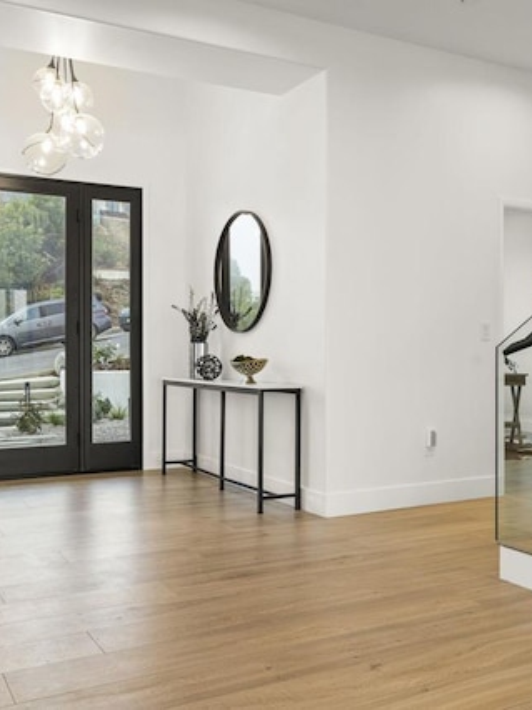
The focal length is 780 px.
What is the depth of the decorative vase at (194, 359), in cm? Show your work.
Edge pixels: (199, 341), (199, 379)
Actual span ≈ 30.8 cm
Span in the image = 379 - 341 = 38 px
Distance = focal length * actual span / span in the image = 780 * 30.8 / 38 = 632.2 cm
